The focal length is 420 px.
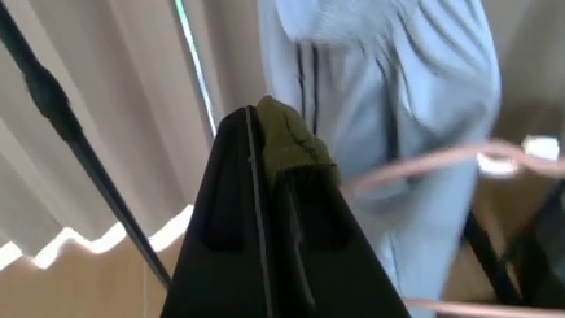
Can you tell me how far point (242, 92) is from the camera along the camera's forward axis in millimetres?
866

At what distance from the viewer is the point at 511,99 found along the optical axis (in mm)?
1024

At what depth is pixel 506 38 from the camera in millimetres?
873

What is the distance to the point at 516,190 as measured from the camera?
1.294 m

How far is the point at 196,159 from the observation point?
3.426ft

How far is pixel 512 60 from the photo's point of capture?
3.017 ft
